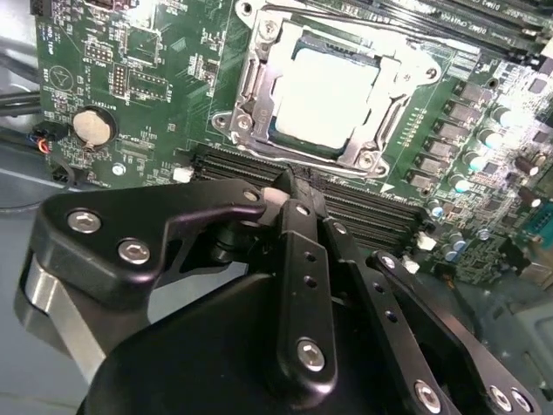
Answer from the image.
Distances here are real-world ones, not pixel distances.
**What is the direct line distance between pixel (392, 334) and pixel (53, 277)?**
As the crow flies, pixel (392, 334) to pixel (53, 277) is 7.2cm.

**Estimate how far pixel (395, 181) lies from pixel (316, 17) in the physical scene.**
distance from pixel (316, 17) to pixel (395, 181) is roughly 10.0cm

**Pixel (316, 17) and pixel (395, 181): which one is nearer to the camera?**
From the camera's viewpoint, the closer of pixel (316, 17) and pixel (395, 181) is pixel (316, 17).

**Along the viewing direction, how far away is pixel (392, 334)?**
Measured from the camera, pixel (392, 334) is 7.8cm away.

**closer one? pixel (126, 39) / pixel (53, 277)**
Of pixel (126, 39) and pixel (53, 277), the camera is closer to pixel (53, 277).

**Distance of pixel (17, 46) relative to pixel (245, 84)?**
The actual distance between pixel (245, 84) and pixel (17, 46) is close to 12.8cm.

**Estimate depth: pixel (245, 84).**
In this image, the depth of pixel (245, 84) is roughly 17.0cm.

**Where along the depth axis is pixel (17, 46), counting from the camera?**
The camera is separated from pixel (17, 46) by 18.3cm.

